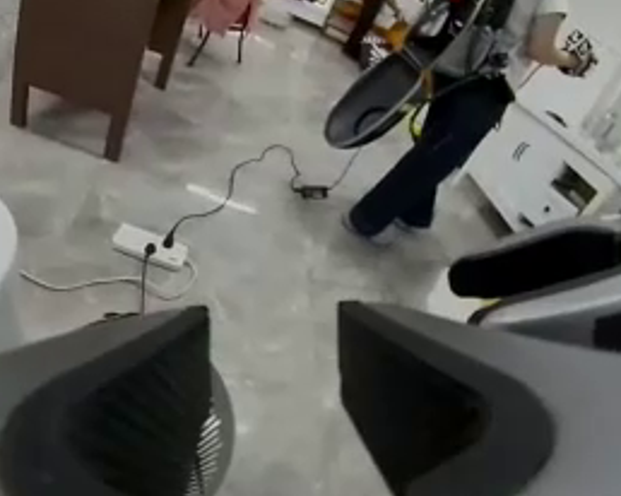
Input: Can you tell how far pixel x=232, y=420 is from the camera (m)? Format: JSON
Output: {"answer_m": 0.60}
Input: How far does the camera sit from pixel x=270, y=164 (m)? Format: JSON
Output: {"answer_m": 1.67}
Input: How far is pixel x=232, y=420 away from pixel x=270, y=164 (m)? Format: JSON
Output: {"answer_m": 1.26}
Input: What's the camera's distance to pixel x=229, y=217 (m)? Format: JSON
Output: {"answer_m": 1.31}
Input: what is distance between pixel x=412, y=210 and pixel x=179, y=20
Give it in m. Format: JSON
Output: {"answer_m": 1.46}
Input: For the log: distance between pixel x=34, y=316 and pixel x=215, y=102 (m)? Format: JSON
Output: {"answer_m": 1.48}
Input: Pixel x=34, y=316 is how far from the camera (m)? Format: JSON
Output: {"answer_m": 0.75}
Input: What's the camera's distance to pixel x=179, y=20 (m)? Format: JSON
Output: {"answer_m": 1.41}
